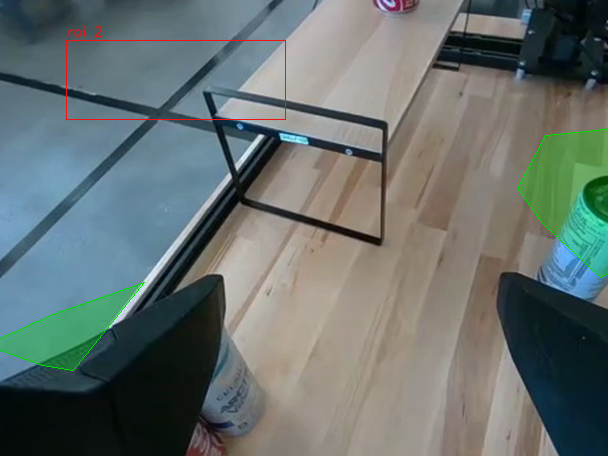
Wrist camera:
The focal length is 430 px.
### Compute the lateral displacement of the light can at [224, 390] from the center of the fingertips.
8.9 cm left

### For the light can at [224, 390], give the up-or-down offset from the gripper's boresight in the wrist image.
18.0 cm down

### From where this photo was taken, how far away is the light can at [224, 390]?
33.0 cm

